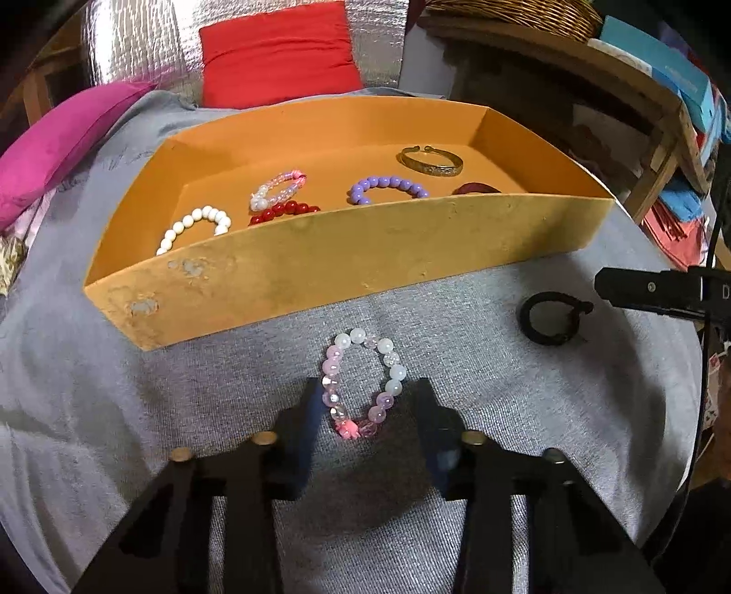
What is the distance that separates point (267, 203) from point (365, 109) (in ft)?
0.51

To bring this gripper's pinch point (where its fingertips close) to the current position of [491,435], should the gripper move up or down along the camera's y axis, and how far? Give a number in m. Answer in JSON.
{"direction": "down", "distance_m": 0.024}

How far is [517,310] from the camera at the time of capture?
6.13 inches

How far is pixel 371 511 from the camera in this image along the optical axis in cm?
9.7

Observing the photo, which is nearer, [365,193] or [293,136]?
[365,193]

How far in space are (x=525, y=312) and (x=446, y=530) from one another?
0.428 ft

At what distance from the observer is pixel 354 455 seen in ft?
0.36

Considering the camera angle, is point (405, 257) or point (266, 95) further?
point (266, 95)

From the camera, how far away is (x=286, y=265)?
4.63 inches

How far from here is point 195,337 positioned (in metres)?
0.14

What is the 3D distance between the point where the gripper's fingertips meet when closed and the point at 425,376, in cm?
3.0

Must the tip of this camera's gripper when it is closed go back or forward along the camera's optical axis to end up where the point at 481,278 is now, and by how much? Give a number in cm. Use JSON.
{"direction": "forward", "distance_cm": 3.8}

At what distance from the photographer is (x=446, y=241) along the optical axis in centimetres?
13.7

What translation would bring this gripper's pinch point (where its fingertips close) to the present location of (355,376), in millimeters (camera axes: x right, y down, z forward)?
(-4, -4, 1)

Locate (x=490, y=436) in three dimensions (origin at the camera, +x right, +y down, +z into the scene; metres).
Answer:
(0.060, 0.059, 0.115)

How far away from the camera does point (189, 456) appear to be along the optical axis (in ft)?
0.21

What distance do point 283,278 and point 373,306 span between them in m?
0.05

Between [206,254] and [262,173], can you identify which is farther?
[262,173]

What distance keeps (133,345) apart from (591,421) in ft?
0.94

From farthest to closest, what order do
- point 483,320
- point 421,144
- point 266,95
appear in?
point 266,95
point 421,144
point 483,320

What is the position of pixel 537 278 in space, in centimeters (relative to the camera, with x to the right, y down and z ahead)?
(12.5, -2.6, 17.4)

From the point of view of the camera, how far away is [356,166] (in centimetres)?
23.3

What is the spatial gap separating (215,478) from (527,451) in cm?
13.4

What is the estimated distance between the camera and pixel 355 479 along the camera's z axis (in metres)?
0.10

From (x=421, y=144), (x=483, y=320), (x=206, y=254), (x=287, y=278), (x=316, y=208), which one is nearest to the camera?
(x=206, y=254)

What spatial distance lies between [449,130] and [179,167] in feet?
0.99

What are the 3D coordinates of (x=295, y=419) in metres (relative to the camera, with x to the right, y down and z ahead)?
(-0.024, 0.036, 0.088)
